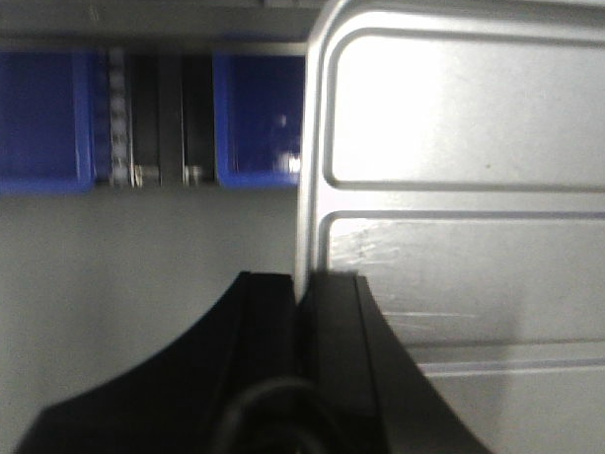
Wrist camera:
Operator: Tell me whether pixel (441, 237) is closer to the camera than pixel (220, 126). (Y/N)
Robot: Y
Operator: I'm checking: the silver tray near (461, 177) further than 7 centimetres from the camera? (Y/N)
Robot: Y
Operator: What distance is pixel (363, 105) from the camera at? Give it in centimetres.
Robot: 12.8
Operator: How far from the camera would you say pixel (383, 337) is? Give it in centimetres.
Robot: 9.4
Operator: Now determine: pixel (46, 205) or pixel (525, 21), which is farther from the camera?
Robot: pixel (46, 205)
Operator: Estimate the distance between the camera and pixel (342, 107). Give it in centimetres.
Robot: 12.7
Operator: What is the true 3D distance from pixel (441, 237) to pixel (363, 105)? Give it in centimetres.
Robot: 4.4
Operator: How far is pixel (525, 21) to the silver tray near (461, 177)? Give it in centimetres.
Robot: 4.4
